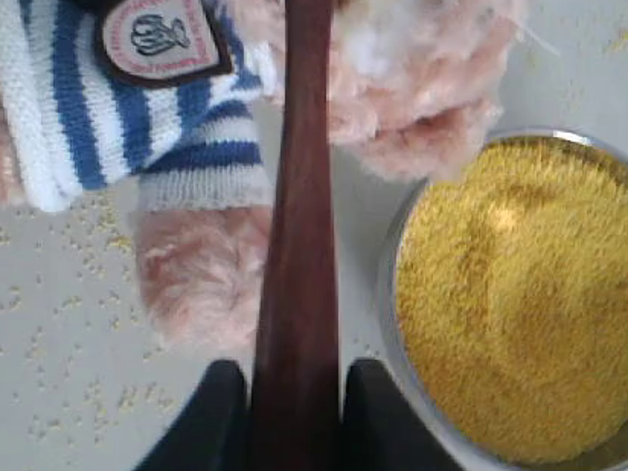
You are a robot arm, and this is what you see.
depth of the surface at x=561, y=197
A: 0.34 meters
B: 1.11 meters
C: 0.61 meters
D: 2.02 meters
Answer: A
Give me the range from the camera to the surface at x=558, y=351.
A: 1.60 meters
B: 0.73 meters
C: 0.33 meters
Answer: C
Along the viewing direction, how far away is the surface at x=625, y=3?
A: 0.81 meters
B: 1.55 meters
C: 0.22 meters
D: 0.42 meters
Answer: D
